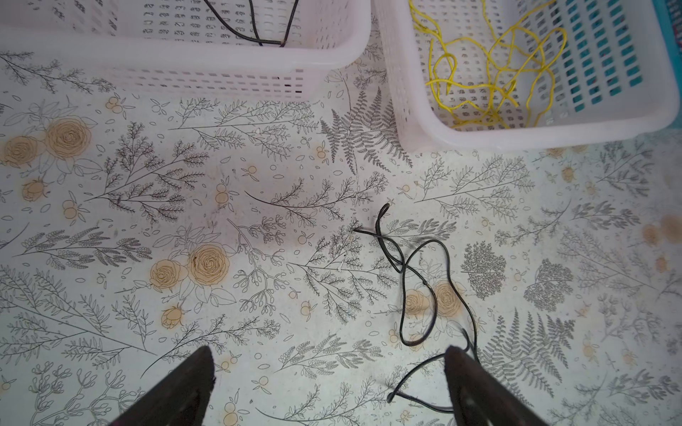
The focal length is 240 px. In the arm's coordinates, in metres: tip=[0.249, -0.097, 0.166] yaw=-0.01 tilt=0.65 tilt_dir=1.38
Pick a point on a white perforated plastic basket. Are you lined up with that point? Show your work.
White perforated plastic basket: pixel (609, 85)
Going straight down, the gripper lands at: (307, 303)
Offset right in the picture ~ 0.305 m
Offset up in the picture ~ 0.209 m
Picture right, in the arm's axes = (cos(yaw), sin(yaw)) = (cos(-0.01), sin(-0.01)) = (1.000, -0.010)
Picture up, in the arm's axes = (-sin(yaw), cos(yaw)) = (0.010, 1.000)
Move = offset right * picture right + offset up * picture up = 0.305 * (1.000, -0.010) + 0.209 * (0.010, 1.000) = (0.307, 0.206) m
Goal = tip + move = (0.249, -0.097) + (0.307, 0.206) = (0.556, 0.109) m
Distance to move = sqrt(0.307**2 + 0.206**2) = 0.370 m
Lined up (within 0.02 m)? 0.370 >= 0.02, so no
